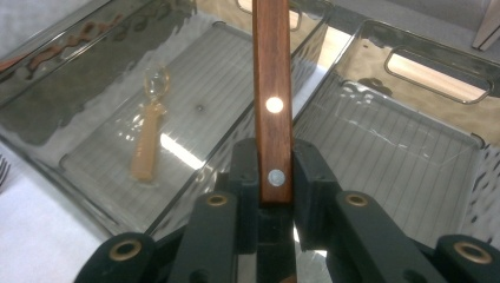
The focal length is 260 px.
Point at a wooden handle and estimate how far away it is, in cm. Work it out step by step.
Pixel: (143, 159)
Endpoints: (138, 140), (157, 143)
Span in the image = sqrt((157 - 138)^2 + (143 - 140)^2) = 19 px
Actual span ≈ 1.8 cm
Depth = focal length * actual span / span in the image = 260 * 1.8 / 19 = 24.6 cm
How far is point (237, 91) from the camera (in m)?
0.285
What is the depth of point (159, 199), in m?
0.227
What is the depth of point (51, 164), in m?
0.239
